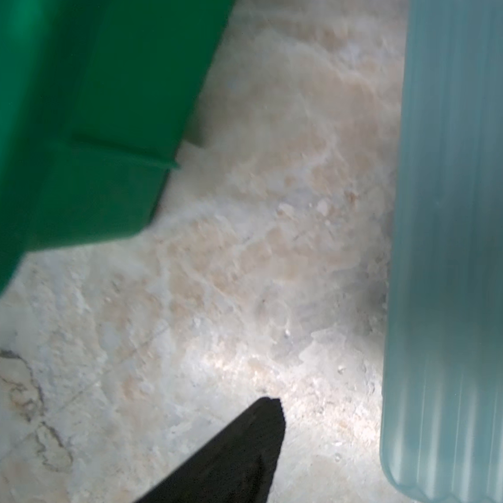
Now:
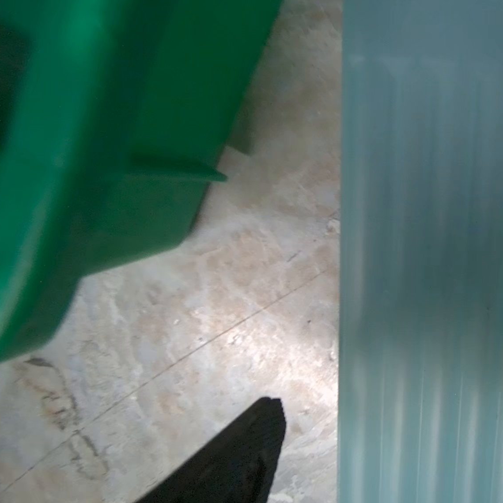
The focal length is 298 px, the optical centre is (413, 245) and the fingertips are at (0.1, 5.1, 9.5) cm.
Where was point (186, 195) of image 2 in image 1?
[139, 181]
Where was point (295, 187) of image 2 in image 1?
[246, 174]
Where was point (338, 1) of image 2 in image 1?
[280, 10]
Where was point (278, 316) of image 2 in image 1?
[235, 297]
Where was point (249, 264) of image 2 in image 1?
[206, 249]
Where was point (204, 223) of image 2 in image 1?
[164, 212]
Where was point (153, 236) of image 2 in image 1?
[111, 219]
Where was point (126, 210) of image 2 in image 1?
[81, 188]
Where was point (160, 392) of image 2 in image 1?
[124, 378]
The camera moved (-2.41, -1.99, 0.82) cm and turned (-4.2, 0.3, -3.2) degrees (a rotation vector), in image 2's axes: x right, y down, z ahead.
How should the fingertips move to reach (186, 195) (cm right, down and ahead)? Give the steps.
Same point in image 1: (139, 181)
Lens distortion: small
Without the rotation = (139, 181) rotated by (4.2, -0.3, 3.2) degrees = (135, 142)
Shift in y = 142 - 195 = -53 px
Pixels from centre = 142 - 245 = -103 px
Depth = (focal length * move down - pixels from centre * move ahead) / shift = (298 * (-1.99) - (-103) * 0.82) / (-53) = (-593.02 - (-84.46)) / (-53) = -508.56 / (-53) = 9.6 cm
Right of the camera = (x - centre x) * depth / focal length = (186 - 413) * 9.6 / 298 = -7.3 cm
Down from the camera = (y - centre y) * depth / focal length = (195 - 245) * 9.6 / 298 = -1.6 cm
From the fingertips = (right, down, depth) - fingertips = (-7.3, -1.6, 9.6) - (0.1, 5.1, 9.5) = (-7.4, -6.7, 0.1) cm
If I closed now, would that point be between the fingertips? no
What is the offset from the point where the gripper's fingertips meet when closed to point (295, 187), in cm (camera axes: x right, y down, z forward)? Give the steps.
Same point in image 1: (246, 174)
Lens distortion: small
Without the rotation = (246, 174) rotated by (4.2, -0.3, 3.2) degrees = (245, 141)
Shift in x = 245 - 295 = -50 px
Pixels from centre = 245 - 413 = -168 px
Depth = (focal length * move right - pixels from centre * move ahead) / shift = (298 * (-2.41) - (-168) * 0.82) / (-50) = (-718.18 - (-137.76)) / (-50) = -580.42 / (-50) = 11.6 cm
Right of the camera: about -4.6 cm
Down from the camera: about -2.1 cm
From the fingertips = (right, down, depth) - fingertips = (-4.6, -2.1, 11.6) - (0.1, 5.1, 9.5) = (-4.7, -7.2, 2.1) cm
If I closed now, would that point be between the fingertips? no
